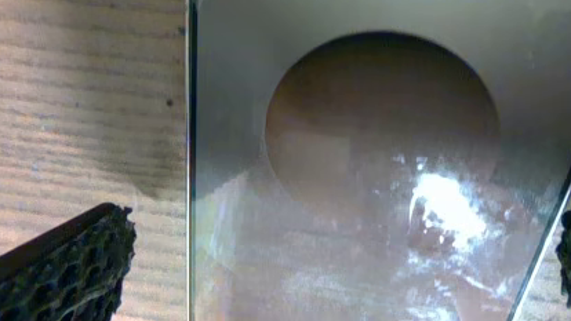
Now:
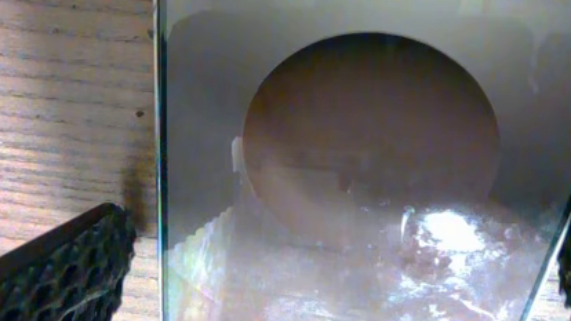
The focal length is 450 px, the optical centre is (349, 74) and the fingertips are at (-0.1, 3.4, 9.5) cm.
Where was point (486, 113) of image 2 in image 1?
[487, 106]
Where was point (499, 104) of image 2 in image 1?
[502, 96]
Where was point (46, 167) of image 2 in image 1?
[83, 151]
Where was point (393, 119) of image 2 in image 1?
[403, 109]
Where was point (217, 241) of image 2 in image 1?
[239, 220]
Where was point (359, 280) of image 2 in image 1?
[369, 256]
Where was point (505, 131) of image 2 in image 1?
[505, 121]
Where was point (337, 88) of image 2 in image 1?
[351, 81]
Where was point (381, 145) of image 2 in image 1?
[391, 133]
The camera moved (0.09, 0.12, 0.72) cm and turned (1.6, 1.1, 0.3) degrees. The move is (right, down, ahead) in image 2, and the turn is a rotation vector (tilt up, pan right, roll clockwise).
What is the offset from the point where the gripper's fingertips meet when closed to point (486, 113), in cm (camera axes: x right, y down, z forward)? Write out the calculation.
In image 1: (487, 106)
Lens distortion: small
Corrected for the turn = (487, 106) rotated by (-1.6, -1.1, -0.3) degrees = (478, 118)
Shift in x = 478 - 486 = -8 px, too small to triangulate
Depth ≈ 8.1 cm
Right of the camera = (x - centre x) * depth / focal length = (486 - 349) * 8.1 / 450 = 2.5 cm
Down from the camera = (y - centre y) * depth / focal length = (113 - 74) * 8.1 / 450 = 0.7 cm
From the fingertips = (right, down, depth) - fingertips = (2.5, 0.7, 8.1) - (-0.1, 3.4, 9.5) = (2.6, -2.7, -1.4) cm
Would the fingertips close on that exact spot? no
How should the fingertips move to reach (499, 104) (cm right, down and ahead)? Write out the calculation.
In image 1: (502, 96)
Lens distortion: small
Corrected for the turn = (502, 96) rotated by (-1.6, -1.1, -0.3) degrees = (493, 108)
Shift in x = 493 - 499 = -6 px, too small to triangulate
Depth ≈ 8.0 cm
Right of the camera = (x - centre x) * depth / focal length = (499 - 349) * 8.0 / 450 = 2.7 cm
Down from the camera = (y - centre y) * depth / focal length = (104 - 74) * 8.0 / 450 = 0.5 cm
From the fingertips = (right, down, depth) - fingertips = (2.7, 0.5, 8.0) - (-0.1, 3.4, 9.5) = (2.8, -2.9, -1.5) cm
Would the fingertips close on that exact spot? no
